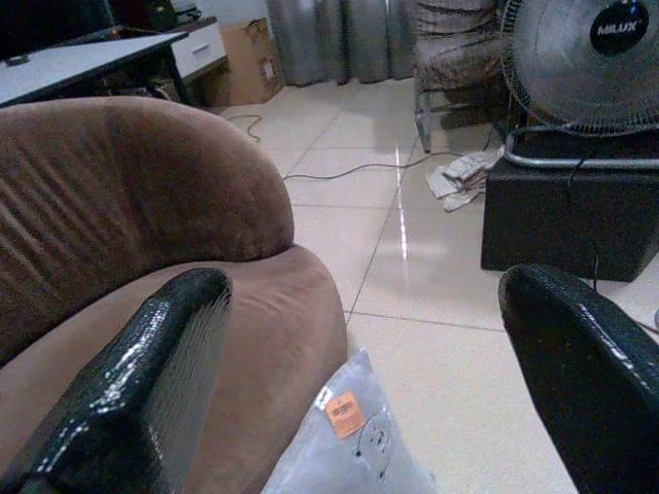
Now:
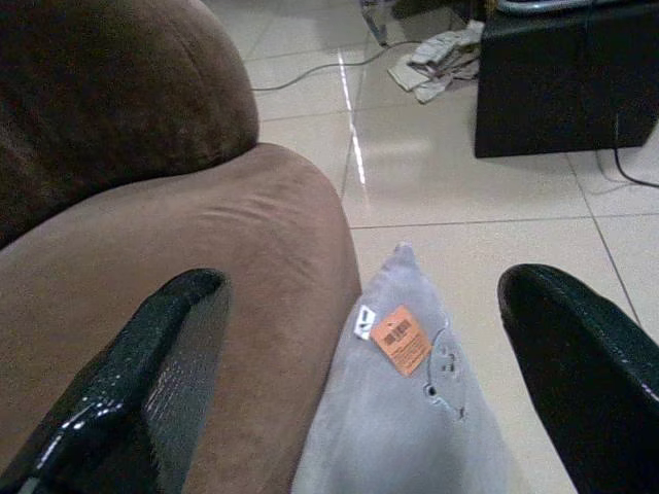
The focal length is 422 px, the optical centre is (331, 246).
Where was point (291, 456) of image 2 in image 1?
[259, 477]
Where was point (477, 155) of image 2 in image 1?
[483, 266]
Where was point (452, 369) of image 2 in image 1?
[379, 442]
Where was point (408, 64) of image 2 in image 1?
[442, 174]
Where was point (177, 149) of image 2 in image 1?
[233, 246]
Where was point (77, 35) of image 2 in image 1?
[183, 169]
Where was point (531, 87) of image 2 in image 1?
[530, 220]
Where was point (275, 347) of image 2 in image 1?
[265, 404]
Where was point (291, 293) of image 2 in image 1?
[284, 369]
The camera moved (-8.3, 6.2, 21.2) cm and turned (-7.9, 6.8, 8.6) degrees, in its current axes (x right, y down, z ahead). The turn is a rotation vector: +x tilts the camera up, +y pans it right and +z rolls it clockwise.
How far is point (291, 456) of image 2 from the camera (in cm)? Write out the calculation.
Same point in image 1: (259, 477)
Lens distortion: small
Without the rotation = (259, 477) rotated by (7.9, -6.8, -8.6) degrees = (243, 422)
Parallax in x = 243 - 291 = -48 px
Pixels from centre = 243 - 331 = -88 px
Depth = (focal length * move right - pixels from centre * move ahead) / parallax = (422 * (-8.3) - (-88) * 21.2) / (-48) = (-3502.6 - (-1865.6)) / (-48) = -1637 / (-48) = 34.1 cm
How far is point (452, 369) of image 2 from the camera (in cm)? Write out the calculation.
Same point in image 1: (379, 442)
Lens distortion: small
Without the rotation = (379, 442) rotated by (7.9, -6.8, -8.6) degrees = (350, 369)
Parallax in x = 350 - 452 = -102 px
Pixels from centre = 350 - 331 = 19 px
Depth = (focal length * move right - pixels from centre * move ahead) / parallax = (422 * (-8.3) - 19 * 21.2) / (-102) = (-3502.6 - 402.8) / (-102) = -3905.4 / (-102) = 38.3 cm
